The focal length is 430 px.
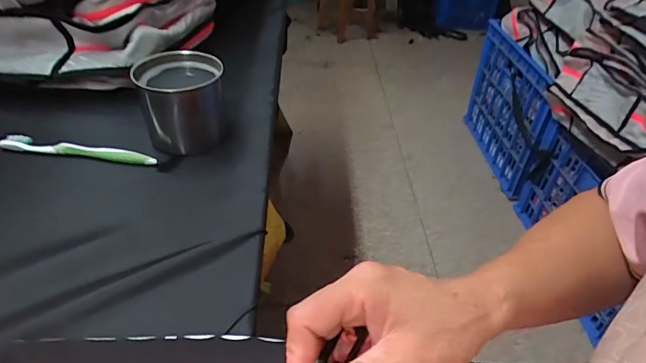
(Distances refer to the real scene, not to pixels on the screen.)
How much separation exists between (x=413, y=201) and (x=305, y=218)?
1.383ft

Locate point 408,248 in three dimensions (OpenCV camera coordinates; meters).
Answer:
(0.290, 0.226, 1.429)

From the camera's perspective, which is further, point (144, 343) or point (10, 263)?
point (10, 263)

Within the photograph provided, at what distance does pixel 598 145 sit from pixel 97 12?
1.092 meters

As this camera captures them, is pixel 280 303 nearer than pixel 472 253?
Yes

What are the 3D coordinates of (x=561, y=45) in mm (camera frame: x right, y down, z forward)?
(879, -502, 1540)

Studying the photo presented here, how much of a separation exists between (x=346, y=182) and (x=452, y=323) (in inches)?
55.53

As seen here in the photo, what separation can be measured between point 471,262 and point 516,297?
122.6cm

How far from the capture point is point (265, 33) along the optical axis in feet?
2.529

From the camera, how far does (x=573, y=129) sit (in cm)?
116.5

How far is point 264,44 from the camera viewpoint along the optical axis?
79.5cm

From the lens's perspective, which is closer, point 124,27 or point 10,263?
point 10,263

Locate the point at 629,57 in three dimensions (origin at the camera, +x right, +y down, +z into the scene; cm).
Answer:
(81.9, -33.2, 111.2)

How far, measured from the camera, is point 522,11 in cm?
173.0

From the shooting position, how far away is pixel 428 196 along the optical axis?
162.3 cm

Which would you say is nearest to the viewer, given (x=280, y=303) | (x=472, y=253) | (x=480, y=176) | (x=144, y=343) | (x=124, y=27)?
(x=144, y=343)

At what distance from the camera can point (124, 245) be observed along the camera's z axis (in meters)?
0.425

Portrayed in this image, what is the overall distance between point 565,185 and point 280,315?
0.966 meters

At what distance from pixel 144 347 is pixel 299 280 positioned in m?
1.007

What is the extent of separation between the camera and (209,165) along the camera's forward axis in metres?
0.526

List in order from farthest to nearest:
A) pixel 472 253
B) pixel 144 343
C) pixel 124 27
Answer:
1. pixel 472 253
2. pixel 124 27
3. pixel 144 343

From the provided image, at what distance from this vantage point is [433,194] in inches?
64.44
